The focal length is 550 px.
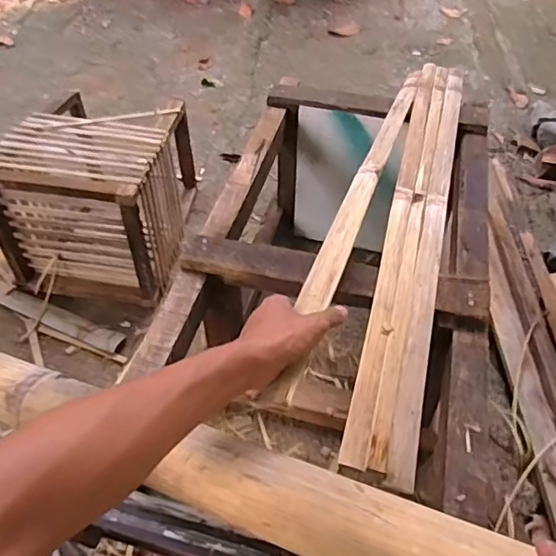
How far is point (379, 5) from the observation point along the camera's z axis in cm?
212.1

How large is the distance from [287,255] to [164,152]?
0.451 meters

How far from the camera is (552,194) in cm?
135.3

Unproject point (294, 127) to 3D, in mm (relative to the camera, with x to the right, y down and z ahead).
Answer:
(33, -295, 1068)

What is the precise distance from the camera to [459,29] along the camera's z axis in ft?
6.351

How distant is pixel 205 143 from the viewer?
4.978 feet

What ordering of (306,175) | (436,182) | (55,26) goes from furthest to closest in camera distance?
(55,26)
(306,175)
(436,182)

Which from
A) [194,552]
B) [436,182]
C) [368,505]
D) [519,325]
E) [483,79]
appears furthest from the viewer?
[483,79]

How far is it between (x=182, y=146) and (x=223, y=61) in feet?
2.283

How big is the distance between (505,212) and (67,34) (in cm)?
166.7

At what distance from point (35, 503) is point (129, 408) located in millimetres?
81

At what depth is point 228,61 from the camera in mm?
1844

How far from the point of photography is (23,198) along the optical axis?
114.3cm

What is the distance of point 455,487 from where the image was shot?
0.569m

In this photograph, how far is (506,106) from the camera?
1601mm

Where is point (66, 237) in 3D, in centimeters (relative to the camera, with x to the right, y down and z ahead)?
(-48.9, -9.4, 127.9)

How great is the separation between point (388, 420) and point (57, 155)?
814mm

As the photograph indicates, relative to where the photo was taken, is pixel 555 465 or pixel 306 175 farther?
pixel 306 175

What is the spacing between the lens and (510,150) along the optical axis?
1.457m

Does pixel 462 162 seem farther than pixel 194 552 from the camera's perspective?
Yes

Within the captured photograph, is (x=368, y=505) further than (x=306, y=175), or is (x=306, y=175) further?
(x=306, y=175)

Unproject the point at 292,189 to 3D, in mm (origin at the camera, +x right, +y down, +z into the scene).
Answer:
(32, -193, 1191)

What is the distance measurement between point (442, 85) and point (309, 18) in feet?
3.942
